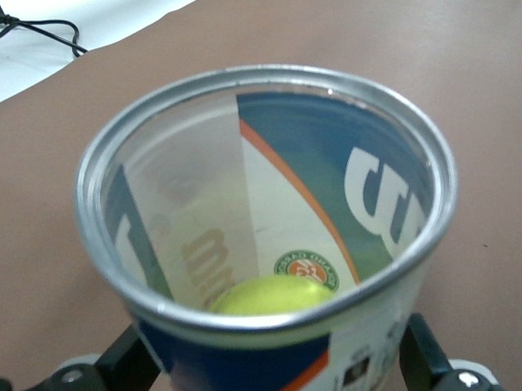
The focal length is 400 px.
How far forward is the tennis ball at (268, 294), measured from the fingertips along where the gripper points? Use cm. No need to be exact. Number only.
3
